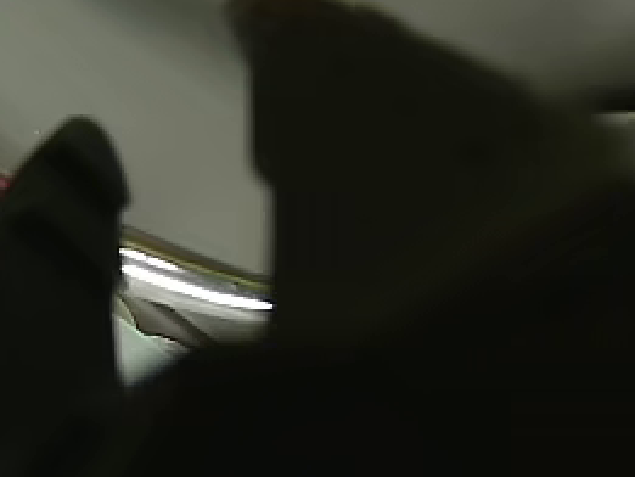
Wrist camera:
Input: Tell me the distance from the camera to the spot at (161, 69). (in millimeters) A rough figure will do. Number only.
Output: 425
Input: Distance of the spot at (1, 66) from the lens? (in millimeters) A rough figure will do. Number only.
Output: 481
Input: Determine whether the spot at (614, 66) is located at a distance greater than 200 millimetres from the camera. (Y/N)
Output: Y.
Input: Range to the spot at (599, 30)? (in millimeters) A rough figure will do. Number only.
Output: 309
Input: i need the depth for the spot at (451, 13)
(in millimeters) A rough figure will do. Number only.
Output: 331
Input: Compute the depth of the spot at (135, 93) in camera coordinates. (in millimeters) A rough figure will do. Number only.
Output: 446
